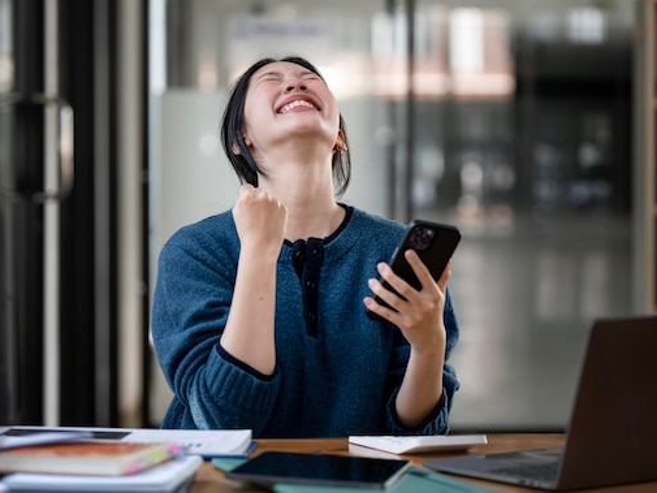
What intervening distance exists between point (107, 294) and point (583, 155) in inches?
87.9

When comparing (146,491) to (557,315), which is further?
(557,315)

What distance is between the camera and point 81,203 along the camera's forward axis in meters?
4.71

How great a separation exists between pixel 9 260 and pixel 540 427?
2.67m

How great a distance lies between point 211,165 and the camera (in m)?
5.01

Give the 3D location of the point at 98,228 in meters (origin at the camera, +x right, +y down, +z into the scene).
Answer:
(-0.95, -0.08, 4.93)

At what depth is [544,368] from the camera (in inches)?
216

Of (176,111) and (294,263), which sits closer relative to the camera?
(294,263)

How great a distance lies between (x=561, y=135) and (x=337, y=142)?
3.47 metres

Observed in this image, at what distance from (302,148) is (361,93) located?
3.36m

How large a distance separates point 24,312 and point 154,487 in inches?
114

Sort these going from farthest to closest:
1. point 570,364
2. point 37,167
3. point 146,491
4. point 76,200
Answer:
point 570,364 → point 76,200 → point 37,167 → point 146,491

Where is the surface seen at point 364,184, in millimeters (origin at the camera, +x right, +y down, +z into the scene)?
(158, -271, 5181)

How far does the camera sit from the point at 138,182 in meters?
5.12

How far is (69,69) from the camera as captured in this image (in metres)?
4.62

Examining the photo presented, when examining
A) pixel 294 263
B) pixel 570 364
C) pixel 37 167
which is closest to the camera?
pixel 294 263

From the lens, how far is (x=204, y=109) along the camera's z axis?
5.07 metres

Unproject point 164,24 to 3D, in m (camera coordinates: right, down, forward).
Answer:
(-0.72, -0.98, 5.26)

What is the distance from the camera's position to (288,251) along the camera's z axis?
2.03 meters

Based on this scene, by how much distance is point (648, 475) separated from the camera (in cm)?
144

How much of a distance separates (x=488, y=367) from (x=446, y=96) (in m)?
1.25

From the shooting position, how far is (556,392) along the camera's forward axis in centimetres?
547

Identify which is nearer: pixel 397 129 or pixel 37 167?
pixel 37 167
